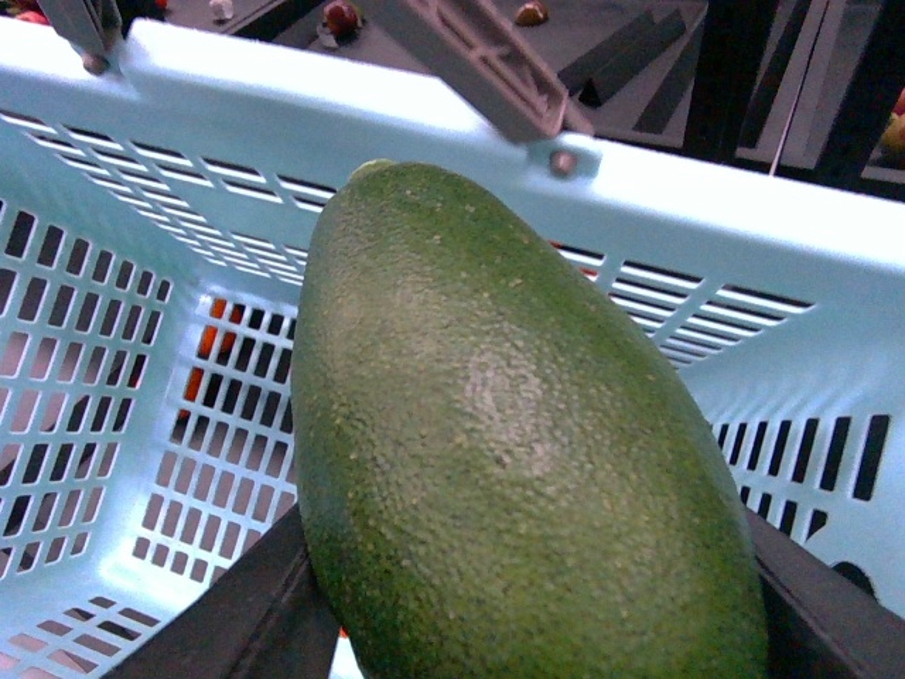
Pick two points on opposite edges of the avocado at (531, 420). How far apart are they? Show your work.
True size ≈ 5.4 cm
Endpoints: (294, 420), (704, 420)
Size in pixels = 704 - 294 = 410 px
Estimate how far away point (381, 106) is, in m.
0.145
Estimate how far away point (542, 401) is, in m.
0.063
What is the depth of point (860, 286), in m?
0.142
